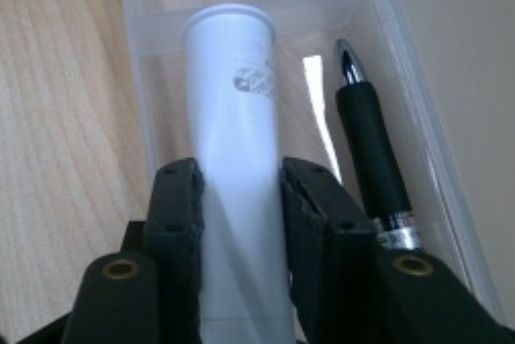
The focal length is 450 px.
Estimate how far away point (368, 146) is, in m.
0.12
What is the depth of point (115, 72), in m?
0.14
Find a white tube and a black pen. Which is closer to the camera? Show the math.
White tube: at (246, 310), depth ≈ 7.7 cm
Black pen: at (387, 207), depth ≈ 11.7 cm
Comparison: 7.7 < 11.7
Closer: white tube
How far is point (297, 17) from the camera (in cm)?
14.4
